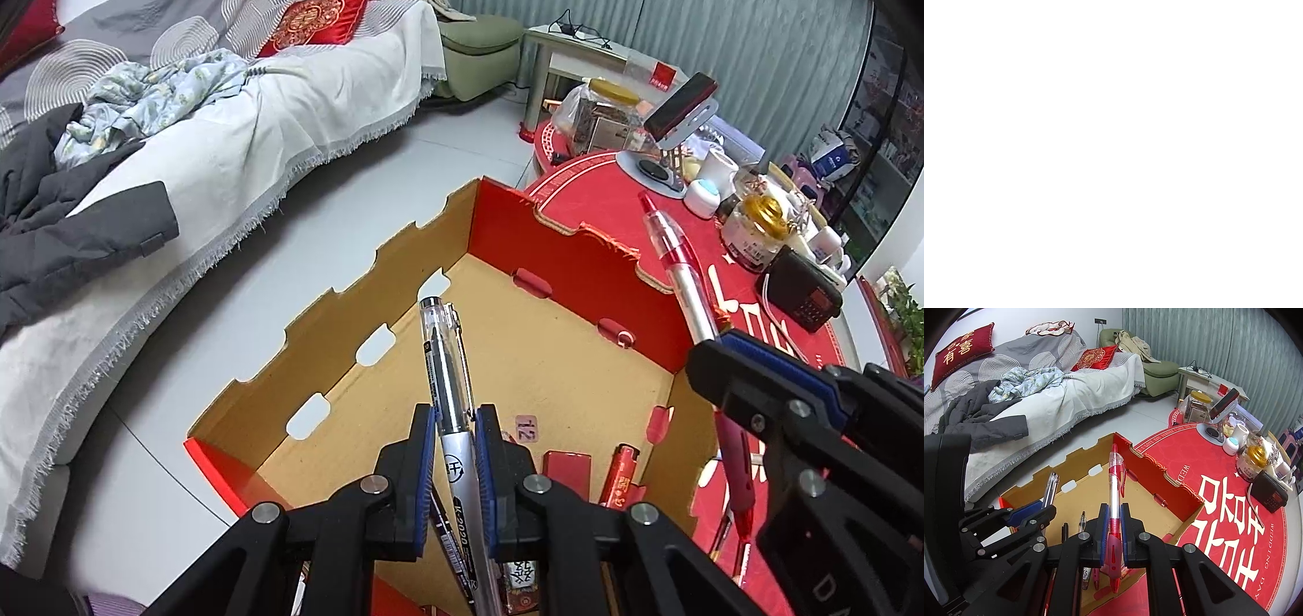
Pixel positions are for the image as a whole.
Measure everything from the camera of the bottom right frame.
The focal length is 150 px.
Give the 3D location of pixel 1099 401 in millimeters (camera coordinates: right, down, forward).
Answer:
(-119, -512, 1007)

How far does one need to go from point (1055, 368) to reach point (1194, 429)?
1.007m

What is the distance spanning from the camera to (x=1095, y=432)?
1187mm

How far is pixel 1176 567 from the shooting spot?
0.209ft

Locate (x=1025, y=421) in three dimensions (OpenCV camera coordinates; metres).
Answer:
(-0.455, -0.242, 0.608)

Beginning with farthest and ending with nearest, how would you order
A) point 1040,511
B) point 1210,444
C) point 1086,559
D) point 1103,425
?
point 1103,425, point 1210,444, point 1040,511, point 1086,559

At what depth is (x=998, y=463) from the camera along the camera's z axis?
0.599 metres

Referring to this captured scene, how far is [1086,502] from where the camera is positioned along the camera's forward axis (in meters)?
0.310

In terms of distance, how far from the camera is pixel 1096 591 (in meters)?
0.188

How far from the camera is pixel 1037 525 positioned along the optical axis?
114 millimetres

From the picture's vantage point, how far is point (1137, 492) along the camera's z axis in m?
0.326

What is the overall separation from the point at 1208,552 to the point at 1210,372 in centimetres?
235.4

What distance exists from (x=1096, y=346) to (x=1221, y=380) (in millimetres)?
1703

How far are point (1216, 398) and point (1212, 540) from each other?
647mm

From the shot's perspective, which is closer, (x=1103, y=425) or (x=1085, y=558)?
(x=1085, y=558)

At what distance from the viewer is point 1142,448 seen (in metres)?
0.427

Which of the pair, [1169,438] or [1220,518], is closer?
[1220,518]
